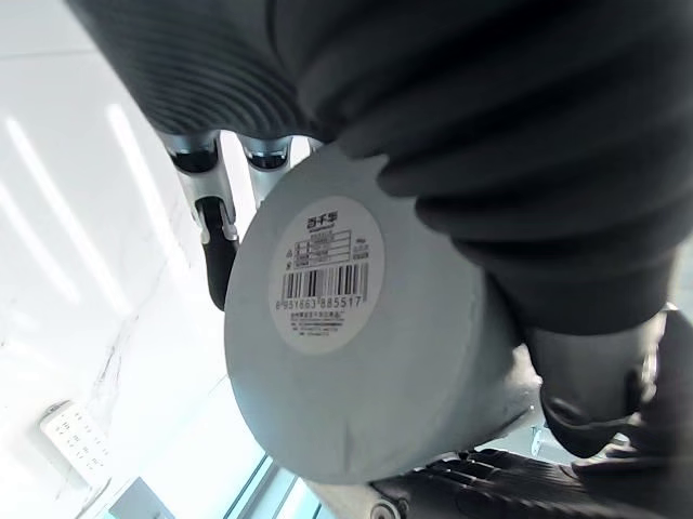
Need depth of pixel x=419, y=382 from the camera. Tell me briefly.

Depth: 7.4 cm.

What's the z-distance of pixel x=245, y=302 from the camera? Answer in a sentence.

I'd say 11.8 cm.

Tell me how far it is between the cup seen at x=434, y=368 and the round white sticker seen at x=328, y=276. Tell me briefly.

About 4.0 cm, straight-line.

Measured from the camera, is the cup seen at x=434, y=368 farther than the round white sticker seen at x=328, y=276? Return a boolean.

False

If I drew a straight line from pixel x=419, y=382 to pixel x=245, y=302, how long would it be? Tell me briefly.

Approximately 7.1 cm.

